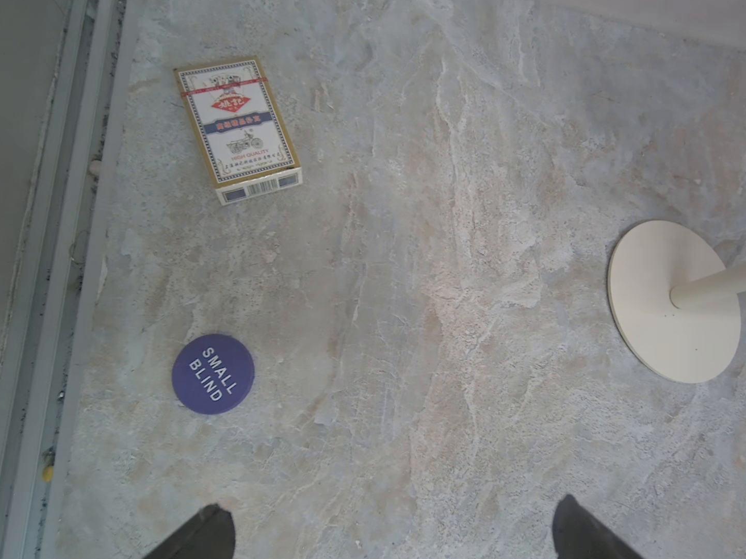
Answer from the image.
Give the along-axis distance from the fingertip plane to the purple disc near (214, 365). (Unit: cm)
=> About 12.0 centimetres, forward only.
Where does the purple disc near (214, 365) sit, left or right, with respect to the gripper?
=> From what I can see, left.
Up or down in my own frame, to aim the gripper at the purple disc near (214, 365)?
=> It's down in the gripper's frame.
